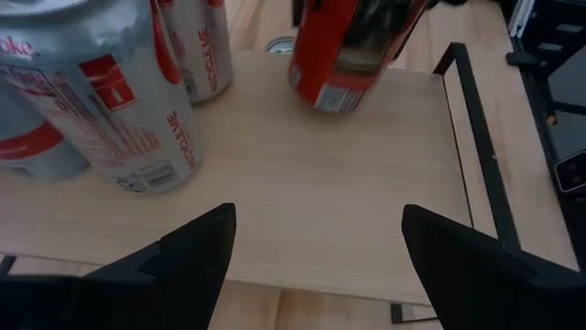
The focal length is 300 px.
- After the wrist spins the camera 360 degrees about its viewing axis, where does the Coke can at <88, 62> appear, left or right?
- Left
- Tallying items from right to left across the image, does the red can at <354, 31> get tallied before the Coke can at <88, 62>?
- Yes
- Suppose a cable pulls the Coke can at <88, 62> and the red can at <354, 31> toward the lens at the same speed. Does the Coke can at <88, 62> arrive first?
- Yes
